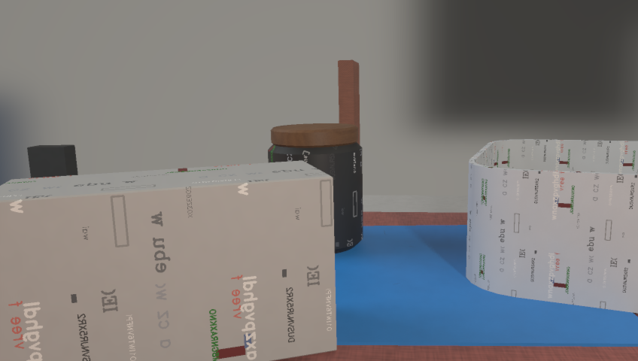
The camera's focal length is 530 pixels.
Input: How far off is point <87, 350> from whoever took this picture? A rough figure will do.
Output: Approximately 259 mm
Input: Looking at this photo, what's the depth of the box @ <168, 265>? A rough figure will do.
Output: Approximately 263 mm
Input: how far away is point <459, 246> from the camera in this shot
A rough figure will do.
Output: Approximately 477 mm
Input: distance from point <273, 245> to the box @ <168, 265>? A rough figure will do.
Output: Approximately 53 mm
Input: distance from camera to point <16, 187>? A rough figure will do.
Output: Approximately 270 mm
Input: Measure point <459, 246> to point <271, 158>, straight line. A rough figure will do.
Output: Approximately 186 mm
